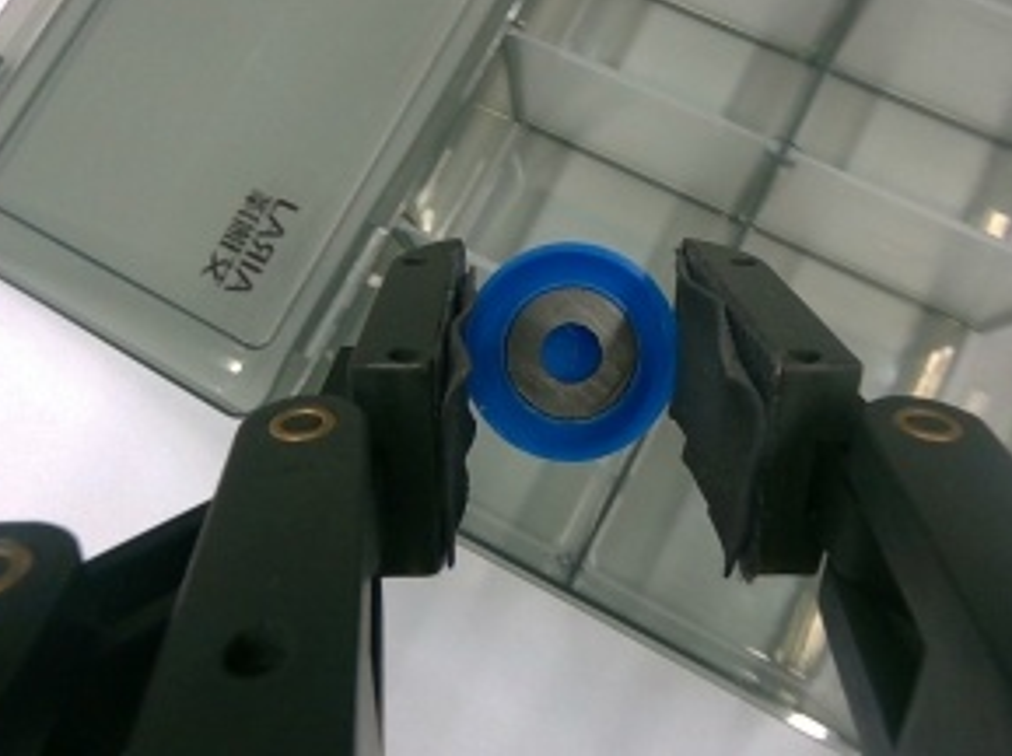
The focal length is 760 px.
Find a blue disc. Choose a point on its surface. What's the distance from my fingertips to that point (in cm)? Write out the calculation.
Where the fingertips would meet: pixel (589, 349), depth ≈ 11.2 cm
Blue disc: pixel (576, 267), depth ≈ 9.4 cm
Ahead = object depth − fingertip depth = 9.4 − 11.2 = -1.8 cm
Right of the fingertips ≈ -0.3 cm
Down from the fingertips ≈ -1.0 cm
Distance = √(ahead² + right² + down²) = √((-1.8)² + (-0.3)² + (-1.0)²) = 2.1 cm
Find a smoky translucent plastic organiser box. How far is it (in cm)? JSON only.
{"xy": [870, 99], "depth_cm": 19.9}
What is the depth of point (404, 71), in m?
0.198
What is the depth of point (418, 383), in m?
0.077
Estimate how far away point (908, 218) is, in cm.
15.5
